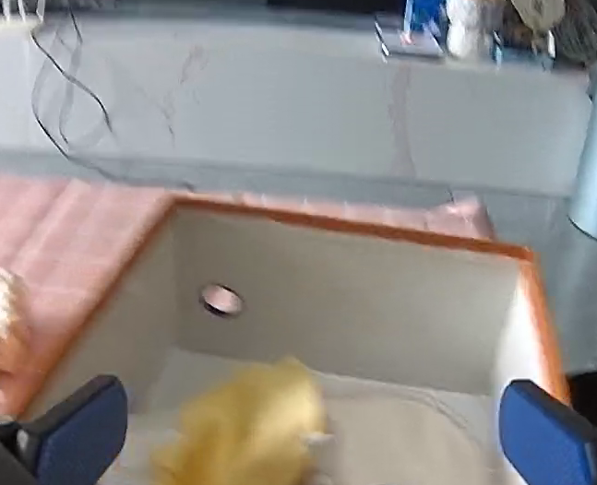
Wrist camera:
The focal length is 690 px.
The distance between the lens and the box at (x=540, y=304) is 0.34 m.
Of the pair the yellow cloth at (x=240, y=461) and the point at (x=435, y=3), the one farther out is the point at (x=435, y=3).
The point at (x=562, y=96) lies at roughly 1.55 m from the camera.
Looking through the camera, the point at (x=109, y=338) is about 0.33 m away.
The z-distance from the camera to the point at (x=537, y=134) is 1.61 m.
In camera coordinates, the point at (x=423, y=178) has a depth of 1.69 m.
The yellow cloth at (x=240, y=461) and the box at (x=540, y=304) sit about 0.17 m from each other.
